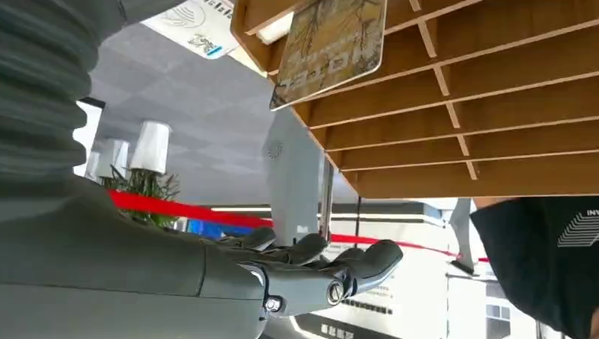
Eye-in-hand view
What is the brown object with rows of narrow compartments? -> It is a slotted rack or divided organizer that looks like wood or cardboard.
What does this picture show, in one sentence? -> It shows a dark robotic hand near a brown compartmented rack in an indoor space with a red barrier strap and a person at the right edge.
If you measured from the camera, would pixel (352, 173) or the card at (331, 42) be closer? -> card at (331, 42)
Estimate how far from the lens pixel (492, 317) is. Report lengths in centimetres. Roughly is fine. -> 505
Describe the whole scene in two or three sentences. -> A dark grey robotic hand and arm reach in from the left in what looks like an exhibition space, with the view appearing upside down or tilted. A brown rack divided into many slots fills the upper right, with a printed card at its near end. A red strap, white planters with greenery and a person in a dark shirt can be seen around it.
